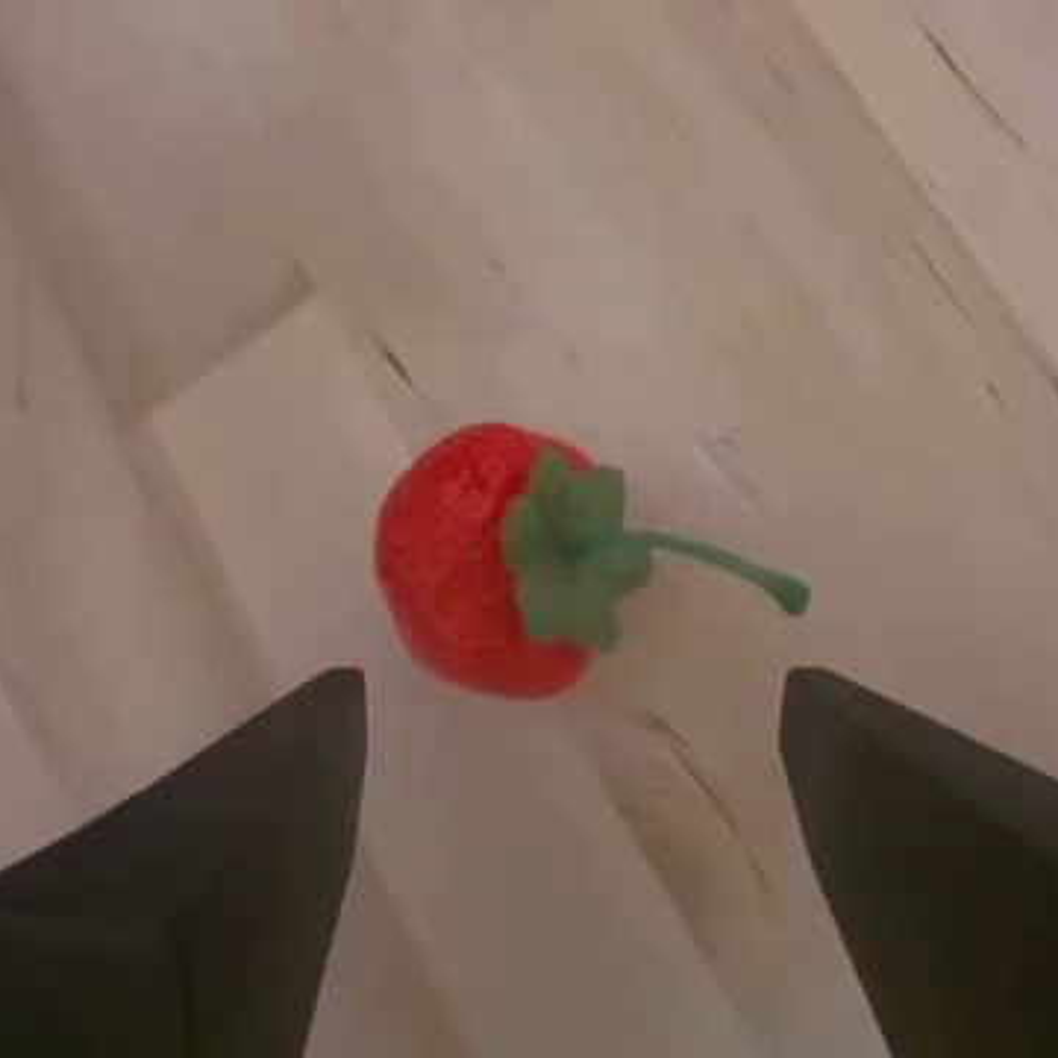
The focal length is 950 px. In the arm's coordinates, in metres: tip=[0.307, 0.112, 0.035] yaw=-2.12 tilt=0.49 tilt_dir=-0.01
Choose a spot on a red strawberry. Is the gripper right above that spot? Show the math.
Red strawberry: at (504, 556)
Spot straight below the gripper: (637, 665)
Error right in the image ≈ -0.013 m
Error up in the image ≈ 0.017 m
Image right, in the arm's axes = (cos(yaw), sin(yaw)) = (cos(-2.12), sin(-2.12)) = (-0.522, -0.853)
Image up, in the arm's axes = (-sin(yaw), cos(yaw)) = (0.853, -0.522)
Move = error right · image right + error up · image up = -0.013 · (-0.522, -0.853) + 0.017 · (0.853, -0.522) = (0.021, 0.002) m
Target = tip + move = (0.307, 0.112) + (0.021, 0.002) = (0.328, 0.114) m
Distance to move = √(0.021² + 0.002²) = 0.021 m
Lined up (within 0.02 m)? 0.021 ≥ 0.02, so no
